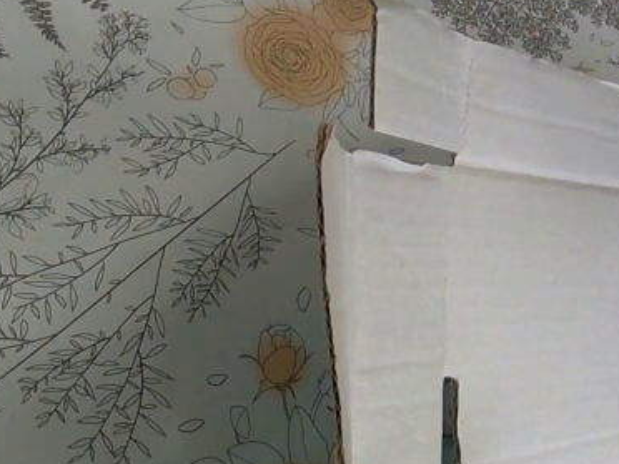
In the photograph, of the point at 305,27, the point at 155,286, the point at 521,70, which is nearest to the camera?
the point at 521,70

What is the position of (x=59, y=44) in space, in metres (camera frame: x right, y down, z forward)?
(-0.083, -0.062, 0.221)

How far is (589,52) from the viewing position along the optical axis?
0.32 metres

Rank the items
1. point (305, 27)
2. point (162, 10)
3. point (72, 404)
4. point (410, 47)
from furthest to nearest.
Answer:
point (305, 27) → point (162, 10) → point (72, 404) → point (410, 47)

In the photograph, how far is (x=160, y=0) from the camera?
243 mm

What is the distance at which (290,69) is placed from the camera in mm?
251

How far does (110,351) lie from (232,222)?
5.8 centimetres

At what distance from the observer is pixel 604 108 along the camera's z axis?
159 mm

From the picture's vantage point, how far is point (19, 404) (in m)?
0.17

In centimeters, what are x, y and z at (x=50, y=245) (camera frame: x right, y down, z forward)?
(-7.7, 0.4, 19.4)

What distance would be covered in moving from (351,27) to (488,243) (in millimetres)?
158

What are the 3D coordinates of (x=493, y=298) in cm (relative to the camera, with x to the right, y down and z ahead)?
(4.0, 1.5, 14.1)

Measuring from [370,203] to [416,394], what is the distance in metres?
0.04

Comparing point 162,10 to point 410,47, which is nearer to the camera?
point 410,47

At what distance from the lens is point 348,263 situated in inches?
4.35

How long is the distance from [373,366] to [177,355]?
0.10 meters

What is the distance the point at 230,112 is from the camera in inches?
9.21

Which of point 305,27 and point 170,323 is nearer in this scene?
point 170,323

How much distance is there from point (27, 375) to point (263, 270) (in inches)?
3.03

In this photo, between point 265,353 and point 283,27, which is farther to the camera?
point 283,27

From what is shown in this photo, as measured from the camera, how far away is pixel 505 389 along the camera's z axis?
143mm

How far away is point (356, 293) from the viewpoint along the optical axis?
0.11 metres

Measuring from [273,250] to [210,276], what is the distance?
0.02 meters
